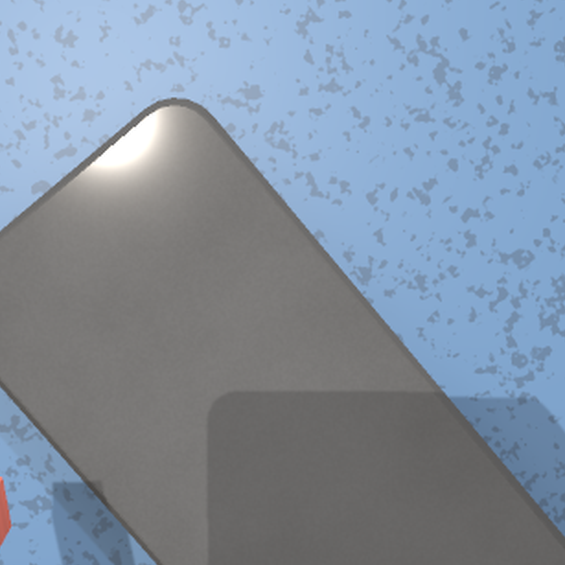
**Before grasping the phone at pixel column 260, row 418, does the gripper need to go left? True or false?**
True

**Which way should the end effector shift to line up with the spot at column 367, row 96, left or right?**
Right

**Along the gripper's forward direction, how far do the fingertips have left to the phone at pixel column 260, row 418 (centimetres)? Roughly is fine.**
4cm

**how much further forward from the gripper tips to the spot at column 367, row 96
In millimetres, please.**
69mm

